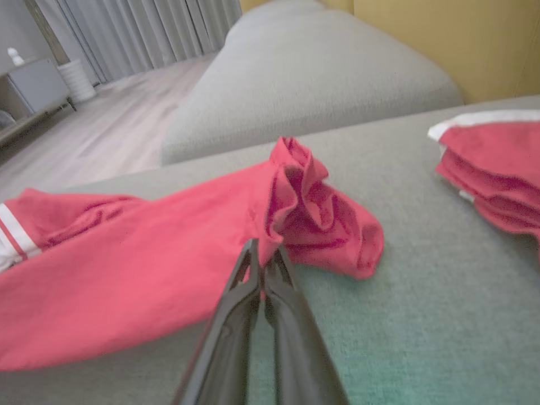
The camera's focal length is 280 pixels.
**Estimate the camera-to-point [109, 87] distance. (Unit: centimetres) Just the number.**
314.1

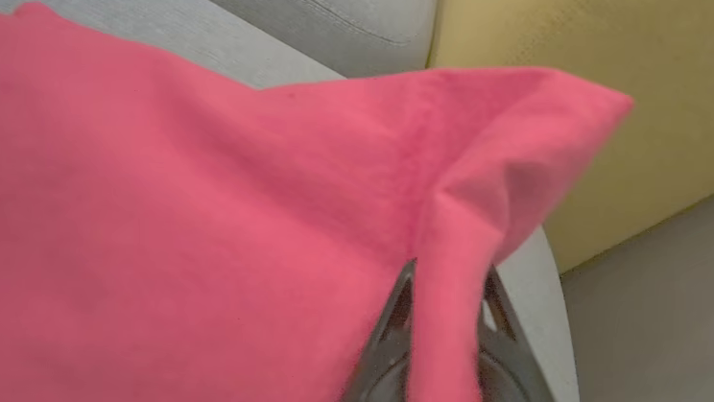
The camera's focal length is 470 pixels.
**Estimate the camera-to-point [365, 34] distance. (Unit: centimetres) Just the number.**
47.4

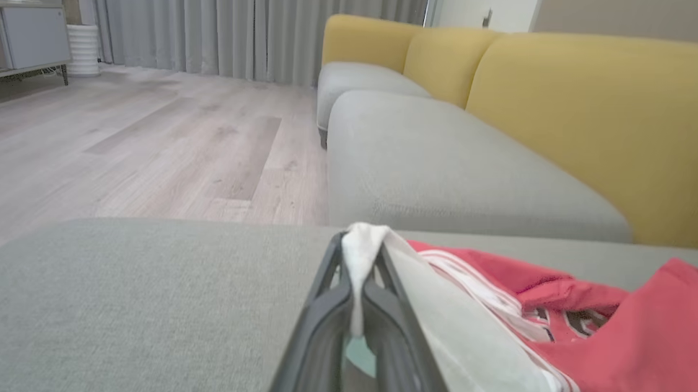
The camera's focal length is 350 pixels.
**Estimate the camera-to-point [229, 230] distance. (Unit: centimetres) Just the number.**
39.9

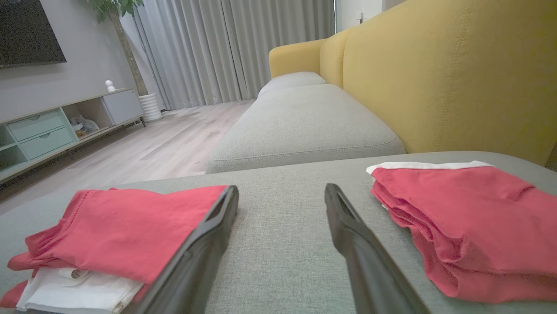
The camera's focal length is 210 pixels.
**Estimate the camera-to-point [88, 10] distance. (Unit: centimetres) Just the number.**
237.5

